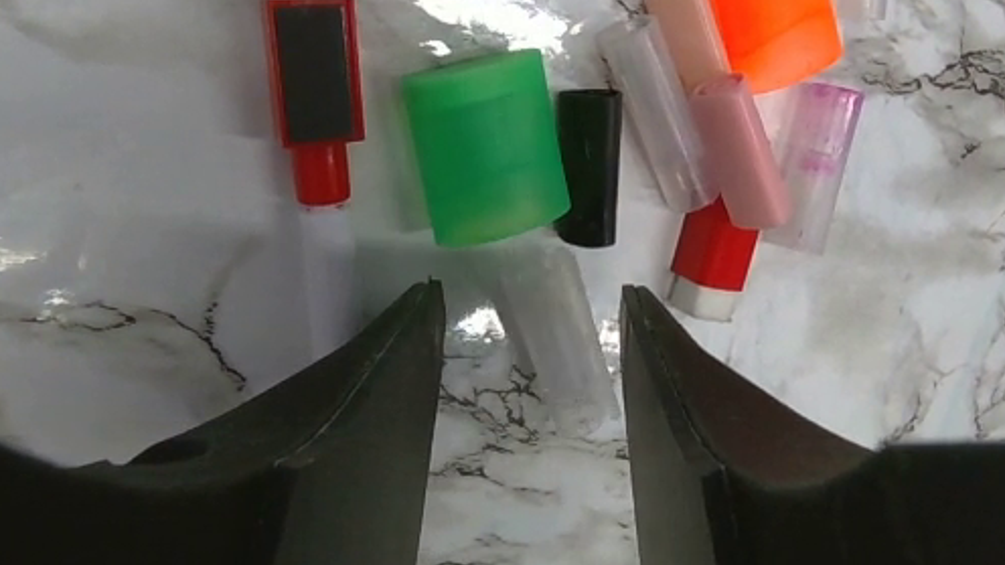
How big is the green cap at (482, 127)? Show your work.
Real size: about 3.1 cm
Endpoints: (469, 62), (506, 236)
Size in the image = sqrt((506 - 469)^2 + (236 - 62)^2) = 178 px
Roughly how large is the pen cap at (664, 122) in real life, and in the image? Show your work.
Real size: about 3.9 cm
Endpoints: (624, 26), (699, 206)
Size in the image = sqrt((699 - 624)^2 + (206 - 26)^2) = 195 px
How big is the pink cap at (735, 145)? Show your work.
Real size: about 3.1 cm
Endpoints: (711, 79), (766, 227)
Size in the image = sqrt((766 - 711)^2 + (227 - 79)^2) = 158 px
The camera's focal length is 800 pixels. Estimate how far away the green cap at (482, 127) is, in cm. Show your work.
Distance from the camera = focal length * real size / size in the image = 800 * 3.1 / 178 = 13.9 cm
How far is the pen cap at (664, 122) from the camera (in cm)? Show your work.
Distance from the camera = focal length * real size / size in the image = 800 * 3.9 / 195 = 16.0 cm
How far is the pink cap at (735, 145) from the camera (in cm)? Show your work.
Distance from the camera = focal length * real size / size in the image = 800 * 3.1 / 158 = 15.7 cm
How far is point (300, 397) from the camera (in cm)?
9.1
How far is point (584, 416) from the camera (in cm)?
17.7
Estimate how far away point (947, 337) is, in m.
0.230
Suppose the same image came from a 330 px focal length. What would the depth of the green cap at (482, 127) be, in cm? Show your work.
Distance from the camera = focal length * real size / size in the image = 330 * 3.1 / 178 = 5.7 cm
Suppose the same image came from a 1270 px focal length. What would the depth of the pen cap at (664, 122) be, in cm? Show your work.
Distance from the camera = focal length * real size / size in the image = 1270 * 3.9 / 195 = 25.4 cm
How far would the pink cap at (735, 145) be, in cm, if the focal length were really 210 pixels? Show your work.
Distance from the camera = focal length * real size / size in the image = 210 * 3.1 / 158 = 4.1 cm
